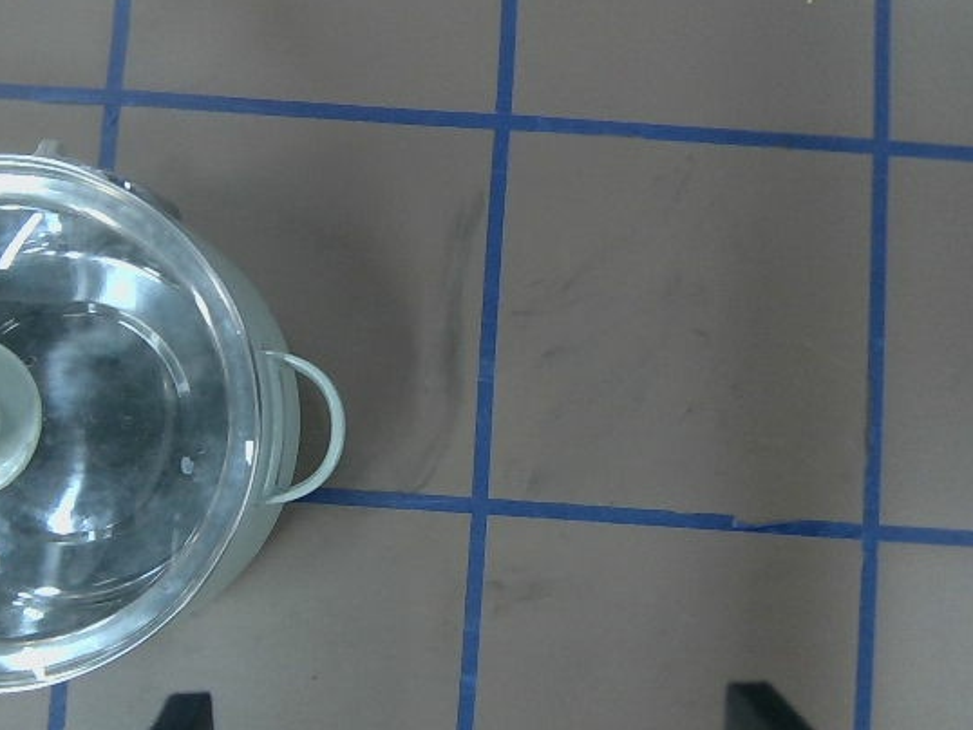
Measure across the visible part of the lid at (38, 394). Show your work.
Physical size ≈ 23.5 cm
Edge pixels: (38, 158), (38, 683)
Apparent size = 683 - 158 = 525 px
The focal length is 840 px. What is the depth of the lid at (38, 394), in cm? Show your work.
Depth = focal length × physical size / apparent size = 840 × 23.5 / 525 = 37.6 cm
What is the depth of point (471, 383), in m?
0.51
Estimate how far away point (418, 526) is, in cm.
50.3
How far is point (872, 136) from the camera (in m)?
0.52
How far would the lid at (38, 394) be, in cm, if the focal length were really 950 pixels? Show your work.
Depth = focal length × physical size / apparent size = 950 × 23.5 / 525 = 42.5 cm
